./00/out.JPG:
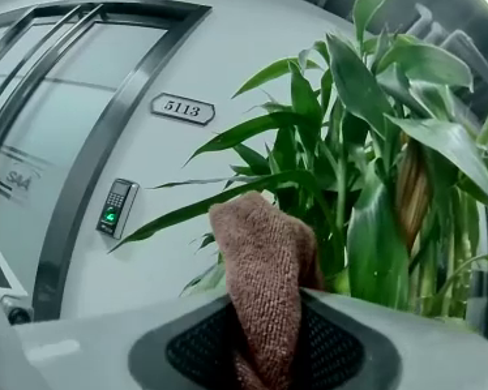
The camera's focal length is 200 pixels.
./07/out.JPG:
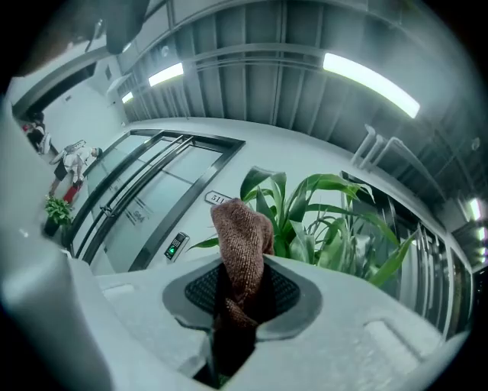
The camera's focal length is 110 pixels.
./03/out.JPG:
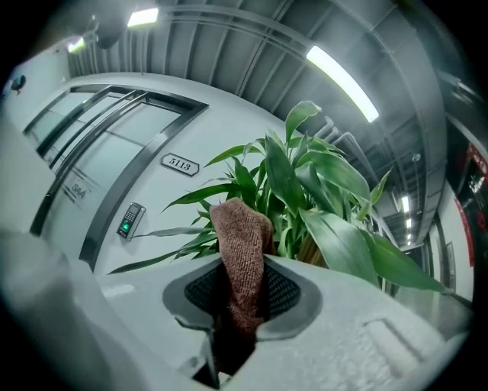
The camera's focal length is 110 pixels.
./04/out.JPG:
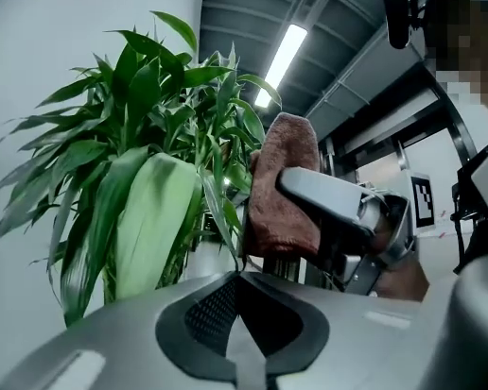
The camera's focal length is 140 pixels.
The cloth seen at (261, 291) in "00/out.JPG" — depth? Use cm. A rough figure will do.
8cm
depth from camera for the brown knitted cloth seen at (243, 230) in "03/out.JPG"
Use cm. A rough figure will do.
9cm
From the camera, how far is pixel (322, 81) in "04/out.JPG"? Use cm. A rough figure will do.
157cm
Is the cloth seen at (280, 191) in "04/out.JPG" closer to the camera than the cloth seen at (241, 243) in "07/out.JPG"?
nope
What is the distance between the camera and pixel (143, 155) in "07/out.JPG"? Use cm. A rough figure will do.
142cm
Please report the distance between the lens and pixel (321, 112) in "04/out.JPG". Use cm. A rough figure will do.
179cm
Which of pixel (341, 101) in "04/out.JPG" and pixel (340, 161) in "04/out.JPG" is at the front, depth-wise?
pixel (341, 101) in "04/out.JPG"
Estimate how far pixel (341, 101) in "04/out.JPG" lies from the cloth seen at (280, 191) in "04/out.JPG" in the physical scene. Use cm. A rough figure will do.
227cm
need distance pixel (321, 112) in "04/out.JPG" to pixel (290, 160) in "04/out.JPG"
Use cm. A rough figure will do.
230cm
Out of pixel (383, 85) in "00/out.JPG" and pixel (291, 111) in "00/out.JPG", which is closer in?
pixel (383, 85) in "00/out.JPG"
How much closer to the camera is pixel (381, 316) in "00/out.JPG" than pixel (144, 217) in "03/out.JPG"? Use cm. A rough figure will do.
42cm
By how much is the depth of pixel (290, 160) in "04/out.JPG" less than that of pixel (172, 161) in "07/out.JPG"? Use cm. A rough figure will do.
114cm
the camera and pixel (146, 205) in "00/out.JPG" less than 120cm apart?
yep
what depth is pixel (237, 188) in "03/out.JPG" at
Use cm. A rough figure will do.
26cm
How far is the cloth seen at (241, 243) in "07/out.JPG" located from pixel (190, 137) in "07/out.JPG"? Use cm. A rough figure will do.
185cm
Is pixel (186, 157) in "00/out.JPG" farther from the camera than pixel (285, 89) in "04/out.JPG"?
nope
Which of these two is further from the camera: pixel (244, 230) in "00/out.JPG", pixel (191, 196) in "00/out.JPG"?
pixel (191, 196) in "00/out.JPG"
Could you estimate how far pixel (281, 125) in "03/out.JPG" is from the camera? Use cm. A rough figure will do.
145cm
